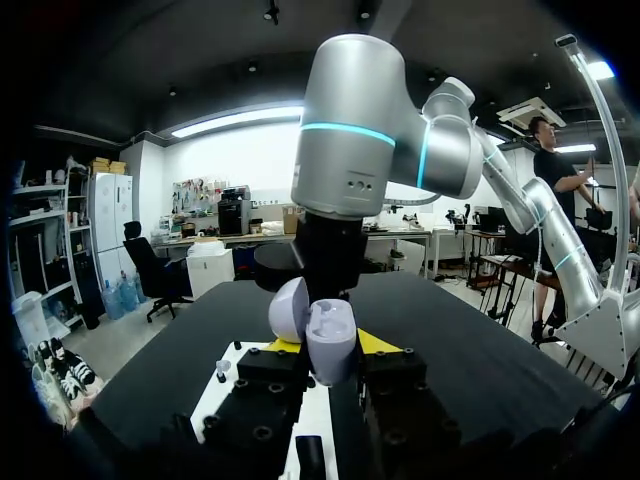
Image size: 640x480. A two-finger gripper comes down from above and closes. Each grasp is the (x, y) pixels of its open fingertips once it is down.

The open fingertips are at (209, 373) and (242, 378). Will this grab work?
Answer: Yes

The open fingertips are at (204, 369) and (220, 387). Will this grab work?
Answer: No

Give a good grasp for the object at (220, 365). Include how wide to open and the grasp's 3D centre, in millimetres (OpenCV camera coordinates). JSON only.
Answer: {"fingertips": [[208, 386], [244, 366]], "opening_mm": 63, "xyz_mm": [-140, 162, 213]}

